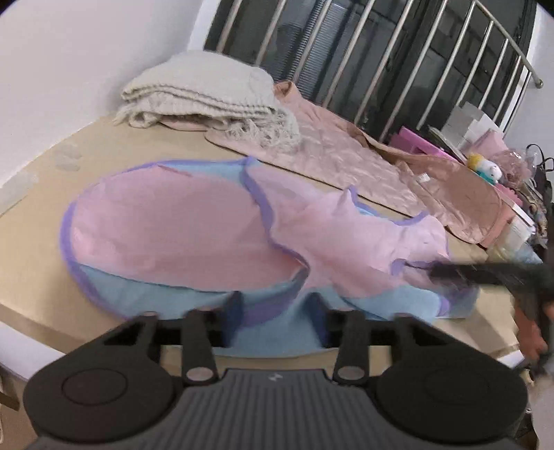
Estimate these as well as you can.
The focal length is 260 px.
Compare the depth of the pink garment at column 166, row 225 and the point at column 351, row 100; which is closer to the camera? Should be the pink garment at column 166, row 225.
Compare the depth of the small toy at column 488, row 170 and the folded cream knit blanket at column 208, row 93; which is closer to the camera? Should be the folded cream knit blanket.
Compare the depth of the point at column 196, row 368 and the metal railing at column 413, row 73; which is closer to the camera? Should be the point at column 196, row 368.
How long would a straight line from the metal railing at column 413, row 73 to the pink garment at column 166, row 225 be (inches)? About 38.7 inches, straight-line.
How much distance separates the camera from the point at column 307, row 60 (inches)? Roughly 28.7 inches.
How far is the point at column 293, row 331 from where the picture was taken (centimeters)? Looks like 15.3 centimeters.
